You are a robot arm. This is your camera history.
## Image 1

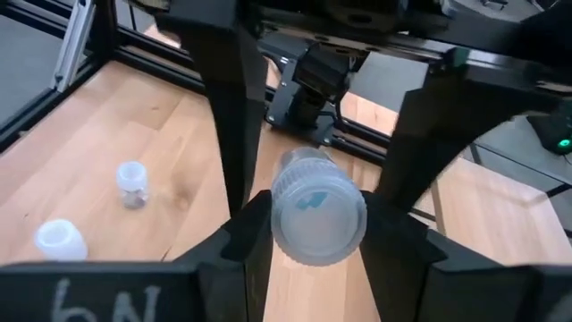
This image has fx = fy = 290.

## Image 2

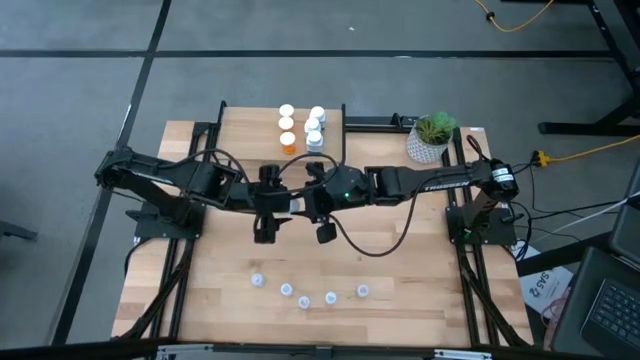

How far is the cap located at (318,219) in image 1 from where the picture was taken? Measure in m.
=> About 0.096 metres.
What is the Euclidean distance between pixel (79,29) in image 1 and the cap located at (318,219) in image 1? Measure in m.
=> About 0.531 metres.
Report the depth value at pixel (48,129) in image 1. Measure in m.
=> About 0.404 metres.
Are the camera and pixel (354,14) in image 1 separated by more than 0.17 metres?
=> No.
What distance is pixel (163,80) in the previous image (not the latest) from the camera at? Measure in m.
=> About 0.534 metres.
